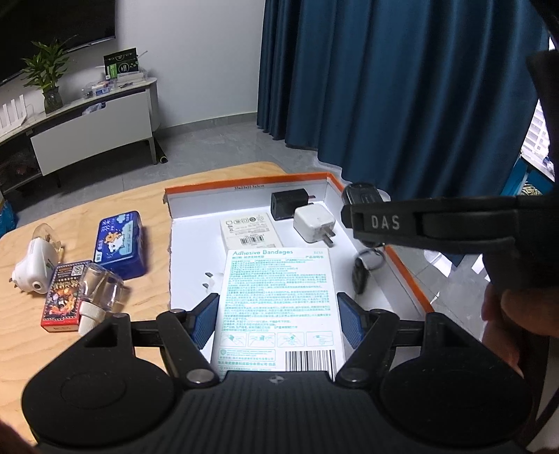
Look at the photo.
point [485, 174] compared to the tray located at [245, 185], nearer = tray located at [245, 185]
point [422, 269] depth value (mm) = 865
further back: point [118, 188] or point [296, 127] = point [296, 127]
